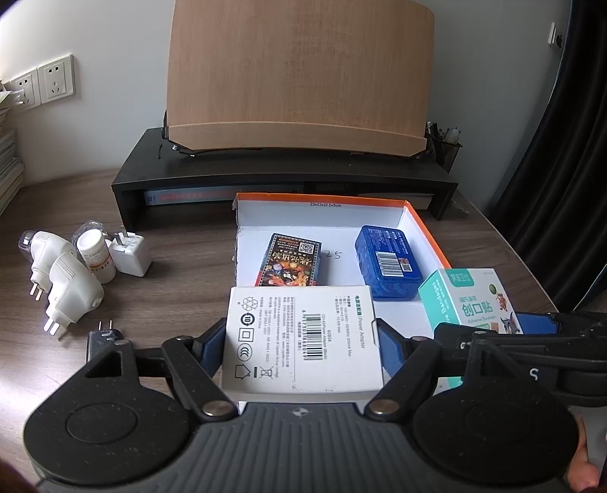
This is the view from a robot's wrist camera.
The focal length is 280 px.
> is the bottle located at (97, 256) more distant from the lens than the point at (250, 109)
no
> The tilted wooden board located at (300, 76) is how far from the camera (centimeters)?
about 31.8 centimeters
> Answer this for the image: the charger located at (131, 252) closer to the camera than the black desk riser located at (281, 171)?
yes
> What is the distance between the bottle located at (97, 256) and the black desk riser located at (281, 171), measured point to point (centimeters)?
about 23.0 centimeters
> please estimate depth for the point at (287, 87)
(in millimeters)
about 323 millimeters
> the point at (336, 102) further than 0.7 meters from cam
no
